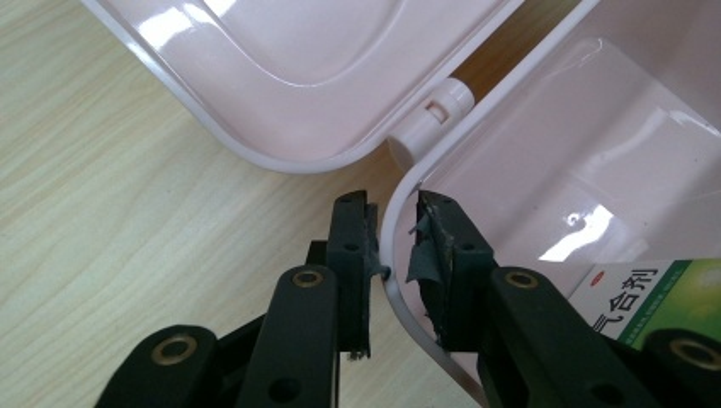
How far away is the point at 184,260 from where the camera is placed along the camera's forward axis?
0.201 m

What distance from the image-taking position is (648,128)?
8.57 inches

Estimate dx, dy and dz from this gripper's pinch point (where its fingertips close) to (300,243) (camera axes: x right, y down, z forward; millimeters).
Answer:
(-43, 14, 90)

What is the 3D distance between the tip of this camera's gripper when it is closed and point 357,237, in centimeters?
3.0

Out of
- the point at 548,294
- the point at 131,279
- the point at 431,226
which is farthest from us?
the point at 131,279

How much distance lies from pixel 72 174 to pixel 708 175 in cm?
36.6

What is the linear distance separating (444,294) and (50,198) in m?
0.231

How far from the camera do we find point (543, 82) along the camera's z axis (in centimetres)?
22.1

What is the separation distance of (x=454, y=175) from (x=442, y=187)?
0.033ft

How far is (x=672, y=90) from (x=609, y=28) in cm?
5.3

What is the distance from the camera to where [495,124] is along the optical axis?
0.217 m

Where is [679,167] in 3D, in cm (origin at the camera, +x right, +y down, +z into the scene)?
(18.7, -2.2, 21.4)

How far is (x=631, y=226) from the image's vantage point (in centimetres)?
20.9

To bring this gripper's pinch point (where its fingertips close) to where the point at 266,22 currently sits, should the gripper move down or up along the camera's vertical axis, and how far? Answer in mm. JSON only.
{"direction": "up", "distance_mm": 113}

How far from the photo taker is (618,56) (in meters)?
0.222

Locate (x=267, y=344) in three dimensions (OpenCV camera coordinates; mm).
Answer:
(-14, 22, 57)

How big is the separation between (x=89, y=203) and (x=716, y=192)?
35.6 cm

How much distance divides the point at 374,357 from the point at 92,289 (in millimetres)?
157

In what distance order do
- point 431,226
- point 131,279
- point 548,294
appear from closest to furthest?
point 548,294 → point 431,226 → point 131,279

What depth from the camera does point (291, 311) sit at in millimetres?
64

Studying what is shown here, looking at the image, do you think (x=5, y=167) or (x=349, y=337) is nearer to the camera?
(x=349, y=337)

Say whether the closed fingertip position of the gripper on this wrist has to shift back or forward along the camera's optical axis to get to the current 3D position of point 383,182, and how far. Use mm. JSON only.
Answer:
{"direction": "forward", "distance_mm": 97}

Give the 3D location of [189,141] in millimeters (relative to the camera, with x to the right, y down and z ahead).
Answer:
(-99, -36, 212)

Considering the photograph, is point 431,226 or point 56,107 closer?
point 431,226

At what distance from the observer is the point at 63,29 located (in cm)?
22.3

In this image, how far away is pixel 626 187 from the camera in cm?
21.3

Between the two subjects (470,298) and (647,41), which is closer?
(470,298)
